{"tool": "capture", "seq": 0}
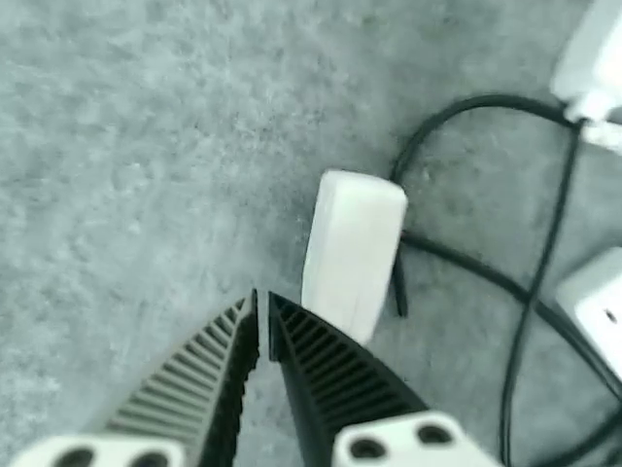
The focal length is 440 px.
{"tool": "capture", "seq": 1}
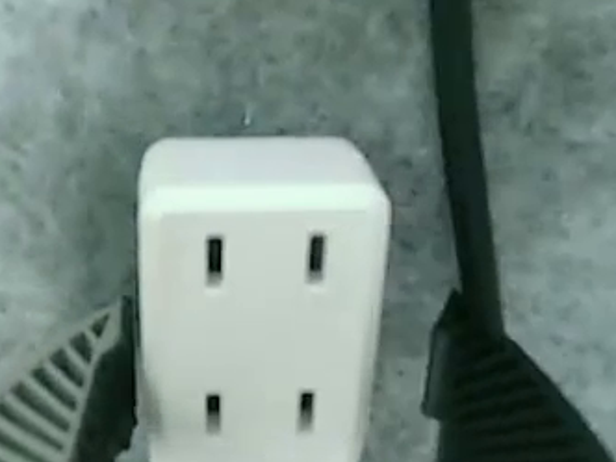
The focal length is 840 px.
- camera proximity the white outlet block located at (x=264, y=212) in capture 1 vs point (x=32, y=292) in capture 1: the white outlet block located at (x=264, y=212) in capture 1
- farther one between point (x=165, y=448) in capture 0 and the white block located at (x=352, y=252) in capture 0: the white block located at (x=352, y=252) in capture 0
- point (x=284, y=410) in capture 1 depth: 10.7 cm
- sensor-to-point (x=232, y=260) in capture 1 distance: 9.8 cm
